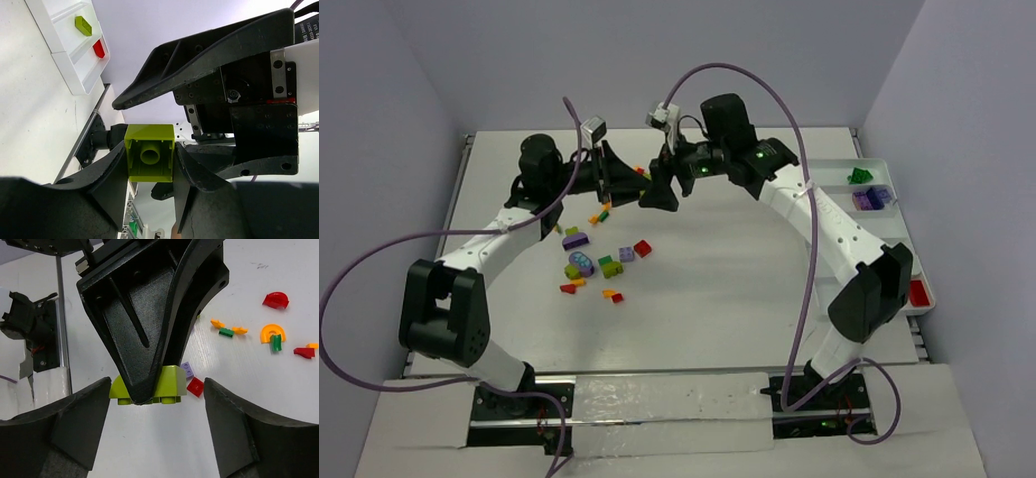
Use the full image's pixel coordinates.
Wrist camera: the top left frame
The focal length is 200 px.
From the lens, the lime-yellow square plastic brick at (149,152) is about 0.137 metres away.
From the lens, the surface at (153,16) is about 0.648 metres away.
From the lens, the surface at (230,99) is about 0.170 metres away.
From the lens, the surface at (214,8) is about 0.620 metres away.
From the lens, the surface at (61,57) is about 0.478 metres away.
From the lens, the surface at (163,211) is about 1.257 metres away.
